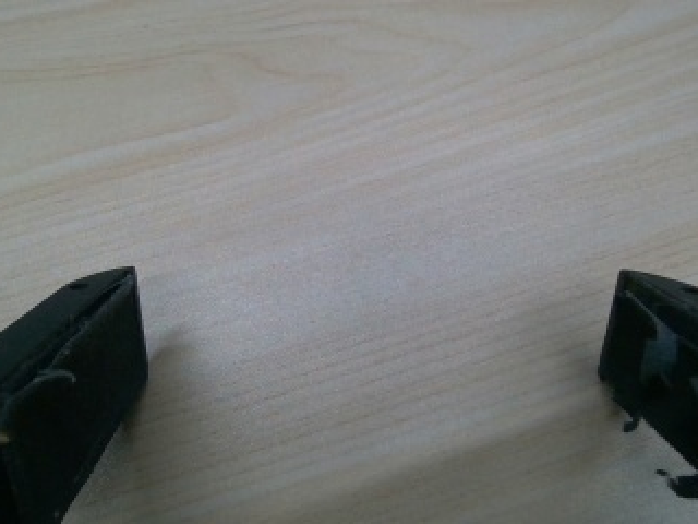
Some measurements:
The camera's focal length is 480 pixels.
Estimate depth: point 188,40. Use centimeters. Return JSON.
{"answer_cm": 13.9}
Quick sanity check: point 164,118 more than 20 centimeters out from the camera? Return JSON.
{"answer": false}
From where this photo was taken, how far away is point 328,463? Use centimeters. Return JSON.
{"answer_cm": 9.0}
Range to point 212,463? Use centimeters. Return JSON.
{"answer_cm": 8.9}
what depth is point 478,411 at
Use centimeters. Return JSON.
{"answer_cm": 9.5}
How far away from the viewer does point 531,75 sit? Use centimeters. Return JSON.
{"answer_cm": 13.6}
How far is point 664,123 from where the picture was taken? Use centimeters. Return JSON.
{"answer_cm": 12.9}
